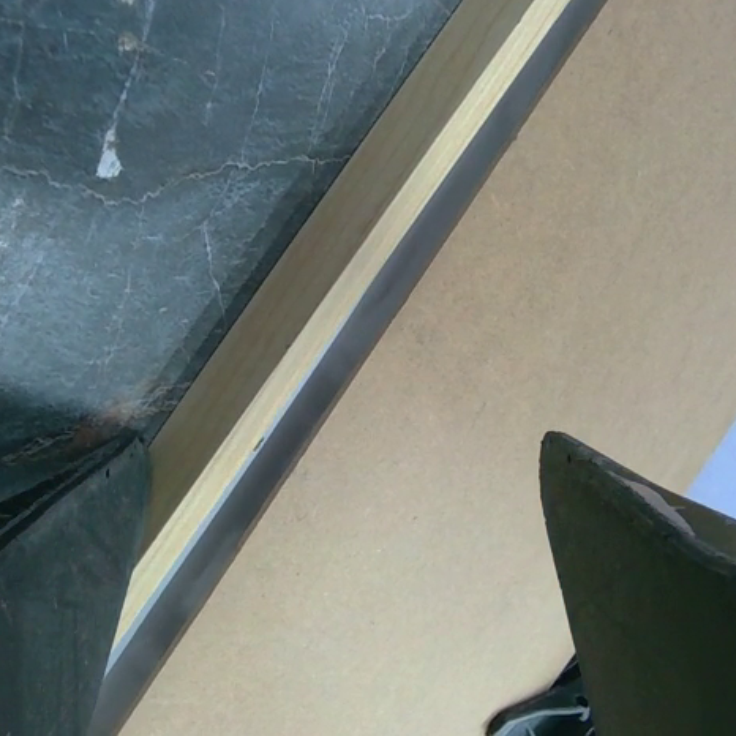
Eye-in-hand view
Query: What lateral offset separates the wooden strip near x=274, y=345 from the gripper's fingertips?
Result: 1.4 centimetres left.
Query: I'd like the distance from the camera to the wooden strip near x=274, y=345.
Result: 15.0 centimetres.
